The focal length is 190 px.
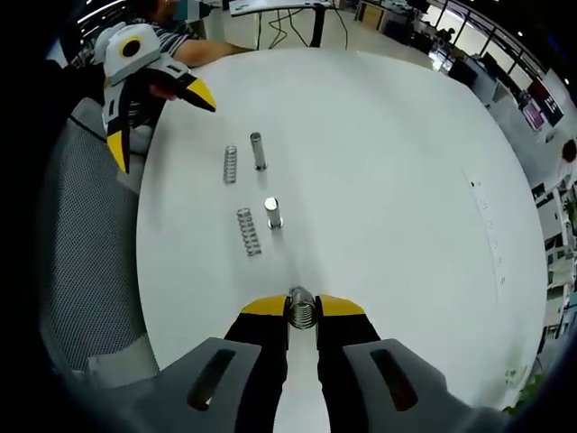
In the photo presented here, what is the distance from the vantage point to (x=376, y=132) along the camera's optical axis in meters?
0.277

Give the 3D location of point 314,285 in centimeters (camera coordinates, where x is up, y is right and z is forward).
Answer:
(-7.5, 1.9, 19.3)

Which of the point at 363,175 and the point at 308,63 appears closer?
the point at 363,175

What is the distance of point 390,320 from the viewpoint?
17.9 centimetres

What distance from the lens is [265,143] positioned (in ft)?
0.835

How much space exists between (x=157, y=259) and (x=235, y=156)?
0.566 ft

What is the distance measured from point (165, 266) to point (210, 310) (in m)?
0.080

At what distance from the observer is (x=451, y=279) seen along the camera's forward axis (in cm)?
19.7

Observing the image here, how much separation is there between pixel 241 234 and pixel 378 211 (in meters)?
0.168

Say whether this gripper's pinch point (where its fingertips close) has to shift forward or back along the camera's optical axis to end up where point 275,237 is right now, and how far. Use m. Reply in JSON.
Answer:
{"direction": "forward", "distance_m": 0.084}

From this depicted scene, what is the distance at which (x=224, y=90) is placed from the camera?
0.997ft

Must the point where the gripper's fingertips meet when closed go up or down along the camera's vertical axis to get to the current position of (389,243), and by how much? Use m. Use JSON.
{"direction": "up", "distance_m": 0.027}

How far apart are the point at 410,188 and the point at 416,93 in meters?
0.330

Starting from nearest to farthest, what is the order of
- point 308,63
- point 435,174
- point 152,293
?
point 152,293
point 435,174
point 308,63

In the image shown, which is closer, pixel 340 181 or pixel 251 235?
pixel 251 235

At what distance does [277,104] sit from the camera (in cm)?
28.8

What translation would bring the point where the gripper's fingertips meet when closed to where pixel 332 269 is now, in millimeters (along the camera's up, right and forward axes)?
(2, 35, 74)

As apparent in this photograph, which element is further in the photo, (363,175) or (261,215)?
(363,175)

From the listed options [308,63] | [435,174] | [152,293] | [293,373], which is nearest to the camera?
[293,373]

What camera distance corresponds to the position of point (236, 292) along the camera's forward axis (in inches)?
7.32

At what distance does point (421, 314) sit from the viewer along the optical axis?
0.593ft

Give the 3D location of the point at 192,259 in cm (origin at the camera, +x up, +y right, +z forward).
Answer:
(-5.2, -12.0, 19.5)

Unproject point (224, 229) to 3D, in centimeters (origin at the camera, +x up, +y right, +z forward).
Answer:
(-1.7, -8.2, 21.0)

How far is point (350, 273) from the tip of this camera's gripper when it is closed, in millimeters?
92

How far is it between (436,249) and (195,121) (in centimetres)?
43.3

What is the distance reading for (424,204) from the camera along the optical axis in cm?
23.5

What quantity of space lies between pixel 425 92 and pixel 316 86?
34.3 cm
